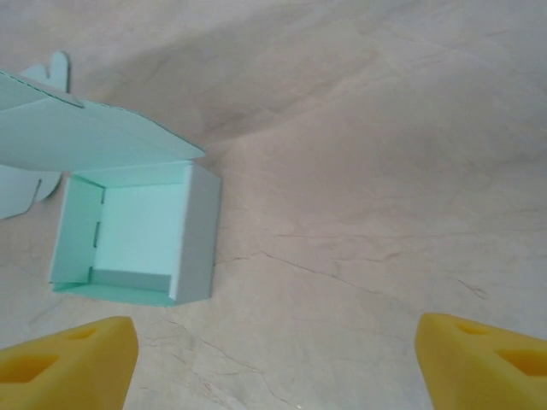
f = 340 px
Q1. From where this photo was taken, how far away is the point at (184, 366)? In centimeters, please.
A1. about 26.7 cm

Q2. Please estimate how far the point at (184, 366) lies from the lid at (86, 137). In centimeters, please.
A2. about 18.7 cm

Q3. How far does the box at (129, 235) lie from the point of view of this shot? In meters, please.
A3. about 0.322 m

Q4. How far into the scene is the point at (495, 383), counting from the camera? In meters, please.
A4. about 0.062 m

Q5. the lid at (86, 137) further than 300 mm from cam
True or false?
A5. false

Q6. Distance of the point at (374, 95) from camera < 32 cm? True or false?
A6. true

